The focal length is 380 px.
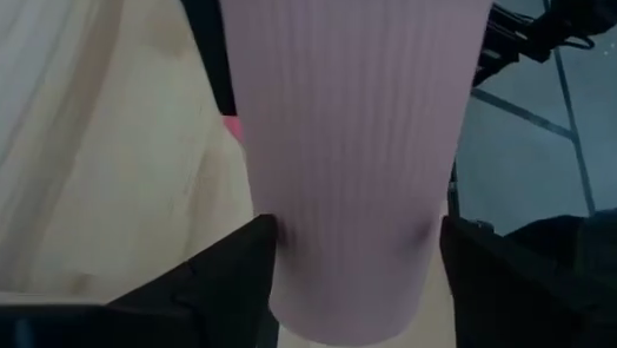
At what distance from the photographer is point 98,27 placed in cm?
41.2

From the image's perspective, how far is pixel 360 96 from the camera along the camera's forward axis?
0.085m

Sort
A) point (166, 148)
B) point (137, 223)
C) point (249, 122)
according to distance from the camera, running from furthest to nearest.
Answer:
point (166, 148) > point (137, 223) > point (249, 122)

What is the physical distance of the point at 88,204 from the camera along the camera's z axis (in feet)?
1.161

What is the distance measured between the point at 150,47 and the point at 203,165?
0.147 metres

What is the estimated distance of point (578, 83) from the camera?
2.528m

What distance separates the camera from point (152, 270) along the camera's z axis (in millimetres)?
357

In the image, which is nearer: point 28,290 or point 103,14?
point 28,290

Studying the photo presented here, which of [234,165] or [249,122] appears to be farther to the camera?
[234,165]

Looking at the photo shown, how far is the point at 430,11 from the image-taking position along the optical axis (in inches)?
3.04

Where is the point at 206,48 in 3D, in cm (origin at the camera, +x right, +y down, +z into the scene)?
(-3.0, -3.7, 11.5)

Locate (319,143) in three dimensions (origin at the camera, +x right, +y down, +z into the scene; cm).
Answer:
(0.3, -0.7, 9.3)

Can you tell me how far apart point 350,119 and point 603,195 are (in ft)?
9.034

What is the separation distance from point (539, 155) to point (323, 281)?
2.339 metres

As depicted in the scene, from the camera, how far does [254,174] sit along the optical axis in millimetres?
110

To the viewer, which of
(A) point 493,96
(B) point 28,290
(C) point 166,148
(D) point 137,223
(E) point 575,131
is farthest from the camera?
(E) point 575,131

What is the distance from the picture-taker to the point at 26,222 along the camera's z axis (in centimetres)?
33.0

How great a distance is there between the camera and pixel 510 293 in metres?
0.073

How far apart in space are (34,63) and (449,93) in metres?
0.420

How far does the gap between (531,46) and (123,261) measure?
80.9 centimetres

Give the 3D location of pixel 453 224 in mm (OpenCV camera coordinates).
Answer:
(38, 13, 98)

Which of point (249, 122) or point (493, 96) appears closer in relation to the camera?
point (249, 122)

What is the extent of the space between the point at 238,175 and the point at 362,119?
1.136ft
